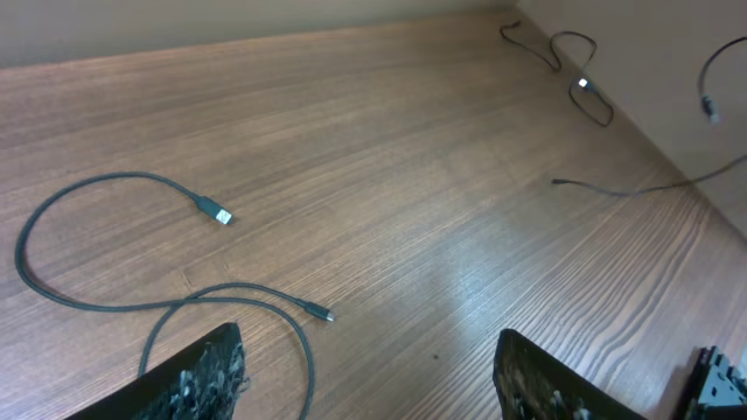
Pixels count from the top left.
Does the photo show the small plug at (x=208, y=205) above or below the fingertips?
In the photo, the small plug at (x=208, y=205) is above the fingertips.
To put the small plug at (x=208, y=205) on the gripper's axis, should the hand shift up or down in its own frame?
You'd move down.
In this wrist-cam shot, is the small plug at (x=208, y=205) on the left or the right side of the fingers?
From what I can see, left.
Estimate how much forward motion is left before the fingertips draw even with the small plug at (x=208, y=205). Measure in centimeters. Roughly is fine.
Close to 28 centimeters.
